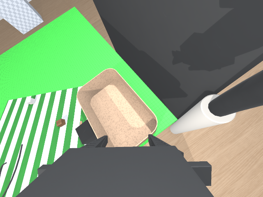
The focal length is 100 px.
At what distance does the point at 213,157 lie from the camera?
32.24 inches

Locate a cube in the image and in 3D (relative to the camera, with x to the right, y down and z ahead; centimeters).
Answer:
[61, 122], at (-27.1, 9.4, 39.5)

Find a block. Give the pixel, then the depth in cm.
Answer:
(86, 133), 32.0 cm

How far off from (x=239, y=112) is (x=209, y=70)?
3.110ft

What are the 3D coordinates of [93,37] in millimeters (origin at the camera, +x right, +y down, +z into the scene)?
(-217, -345, 580)

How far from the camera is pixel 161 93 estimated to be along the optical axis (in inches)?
30.72

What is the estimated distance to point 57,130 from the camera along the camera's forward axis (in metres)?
0.412

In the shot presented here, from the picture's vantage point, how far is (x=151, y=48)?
499 mm

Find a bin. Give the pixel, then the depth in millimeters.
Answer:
(116, 110), 386 millimeters

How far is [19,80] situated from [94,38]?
0.484 meters

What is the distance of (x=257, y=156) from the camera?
76.7 cm

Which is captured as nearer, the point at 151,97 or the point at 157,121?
the point at 157,121

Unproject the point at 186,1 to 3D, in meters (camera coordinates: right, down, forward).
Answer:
(0.127, -0.224, 0.238)

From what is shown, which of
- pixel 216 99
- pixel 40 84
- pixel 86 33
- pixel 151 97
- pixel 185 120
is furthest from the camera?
pixel 86 33

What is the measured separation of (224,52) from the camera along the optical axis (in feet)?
0.772

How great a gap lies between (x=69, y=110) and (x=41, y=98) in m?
0.188

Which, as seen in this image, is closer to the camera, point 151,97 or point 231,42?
point 231,42

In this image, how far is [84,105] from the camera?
35.7 cm

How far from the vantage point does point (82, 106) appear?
0.335 m

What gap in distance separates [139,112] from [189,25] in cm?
28.7
